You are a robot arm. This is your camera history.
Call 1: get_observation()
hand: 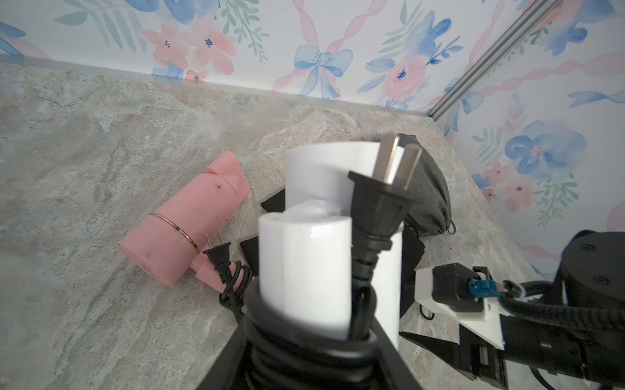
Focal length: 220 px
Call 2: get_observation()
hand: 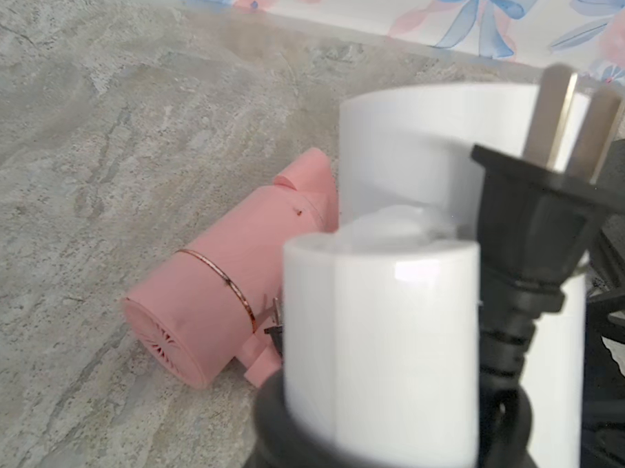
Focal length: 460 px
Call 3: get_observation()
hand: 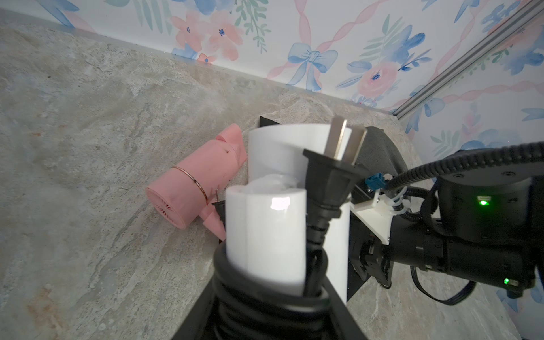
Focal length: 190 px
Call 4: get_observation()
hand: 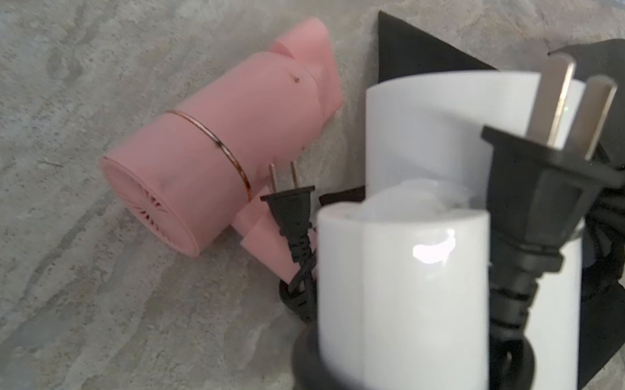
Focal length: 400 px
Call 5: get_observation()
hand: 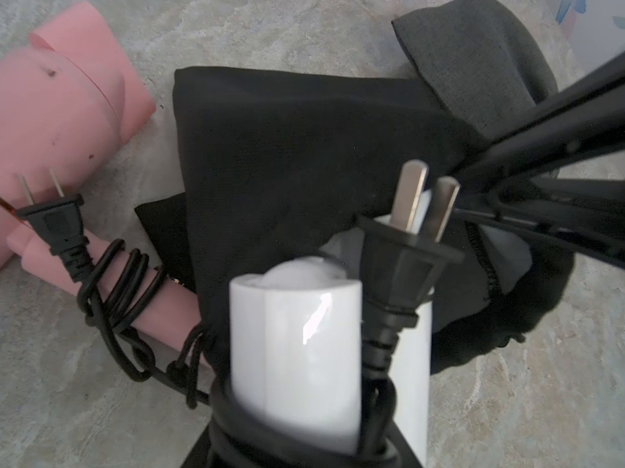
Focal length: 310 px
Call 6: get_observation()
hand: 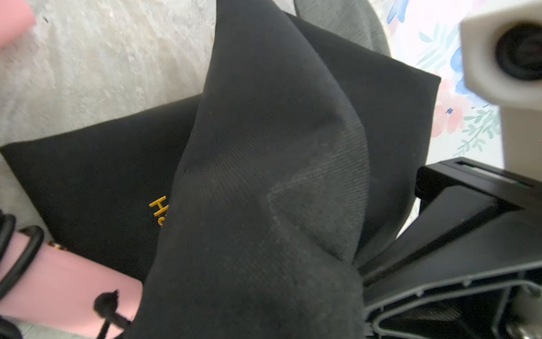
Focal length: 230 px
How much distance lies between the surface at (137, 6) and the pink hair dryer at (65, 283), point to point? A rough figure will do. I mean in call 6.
0.20 m
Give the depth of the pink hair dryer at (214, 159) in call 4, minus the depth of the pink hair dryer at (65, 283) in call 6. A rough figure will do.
0.12 m
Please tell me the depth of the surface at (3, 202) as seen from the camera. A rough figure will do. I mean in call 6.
0.11 m
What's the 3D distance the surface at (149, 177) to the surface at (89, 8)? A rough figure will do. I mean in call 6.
0.13 m
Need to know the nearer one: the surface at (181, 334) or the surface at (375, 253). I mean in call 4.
The surface at (375, 253)
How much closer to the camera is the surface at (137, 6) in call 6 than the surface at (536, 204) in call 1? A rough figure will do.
0.40 m
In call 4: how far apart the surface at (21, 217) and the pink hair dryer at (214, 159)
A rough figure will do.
0.11 m
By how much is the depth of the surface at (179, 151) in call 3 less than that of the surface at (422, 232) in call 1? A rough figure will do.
0.14 m
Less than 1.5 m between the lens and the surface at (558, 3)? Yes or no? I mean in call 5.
Yes
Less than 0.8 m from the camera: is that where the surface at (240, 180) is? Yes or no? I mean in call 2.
Yes
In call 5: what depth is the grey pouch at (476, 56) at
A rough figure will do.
0.34 m
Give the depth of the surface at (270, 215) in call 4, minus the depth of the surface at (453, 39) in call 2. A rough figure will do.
-0.32 m
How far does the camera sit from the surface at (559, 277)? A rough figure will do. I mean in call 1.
0.16 m
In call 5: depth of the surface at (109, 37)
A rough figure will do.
0.20 m
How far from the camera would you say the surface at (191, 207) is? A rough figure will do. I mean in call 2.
0.36 m
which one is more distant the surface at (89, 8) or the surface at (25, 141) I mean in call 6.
The surface at (89, 8)
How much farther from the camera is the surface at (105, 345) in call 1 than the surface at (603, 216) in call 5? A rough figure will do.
0.12 m
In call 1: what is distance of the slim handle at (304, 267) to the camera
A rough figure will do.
0.06 m
